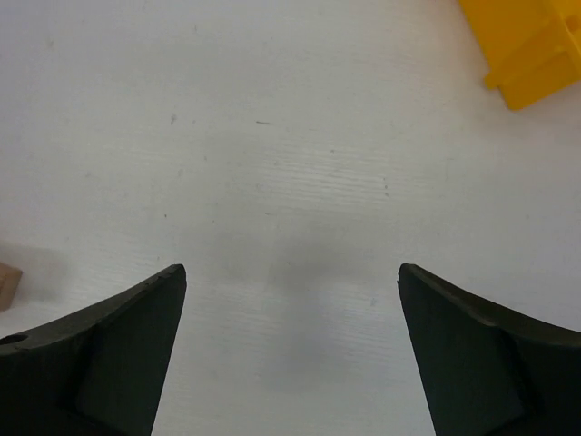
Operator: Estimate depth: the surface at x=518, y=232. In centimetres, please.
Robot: approximately 24.0 cm
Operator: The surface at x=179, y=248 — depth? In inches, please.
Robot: approximately 9.6 in
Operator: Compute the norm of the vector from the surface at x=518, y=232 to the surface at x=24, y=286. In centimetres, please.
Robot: approximately 34.3 cm
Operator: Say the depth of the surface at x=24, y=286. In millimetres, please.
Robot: approximately 246 mm
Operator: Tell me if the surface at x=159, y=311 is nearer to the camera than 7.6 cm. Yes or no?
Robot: no
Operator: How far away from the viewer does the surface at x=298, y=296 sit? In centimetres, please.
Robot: approximately 24.2 cm
